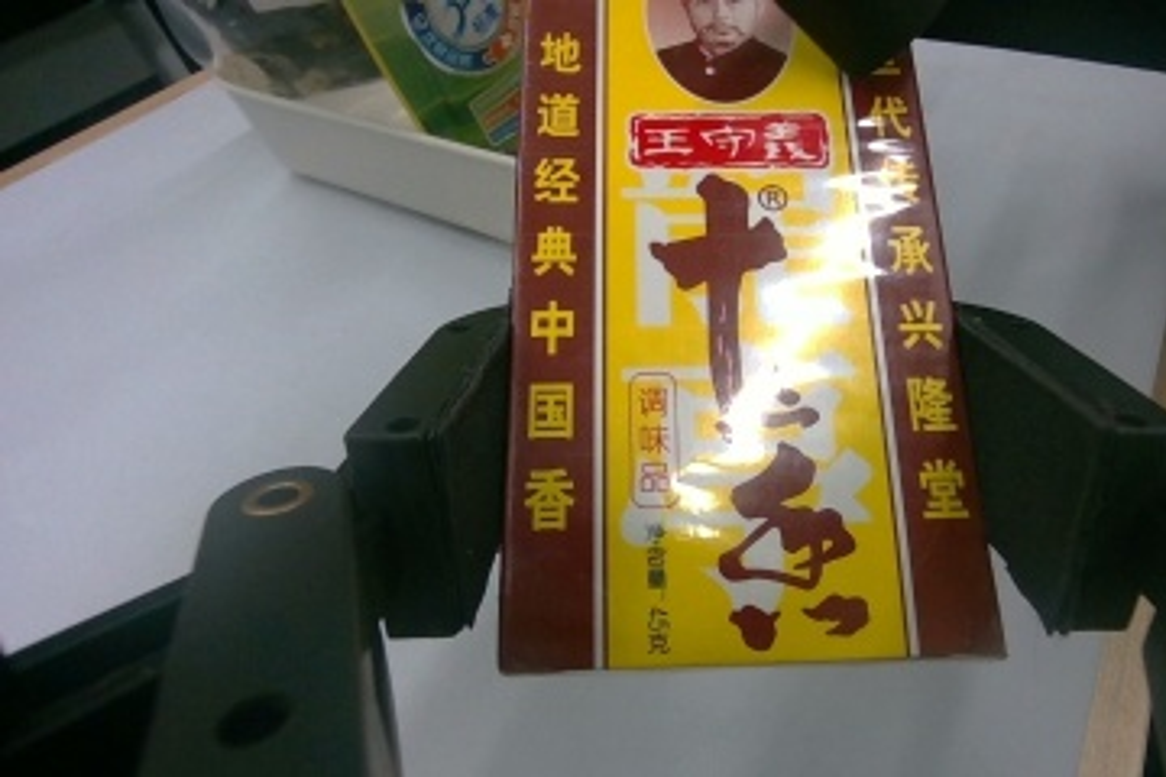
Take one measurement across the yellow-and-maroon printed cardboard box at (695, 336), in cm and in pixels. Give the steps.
Physical size ≈ 5.9 cm
Opposite edges: (516, 336), (953, 336)
Apparent size = 953 - 516 = 437 px
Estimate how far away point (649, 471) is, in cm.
8.7
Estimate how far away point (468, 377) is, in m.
0.081
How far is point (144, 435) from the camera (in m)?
0.234
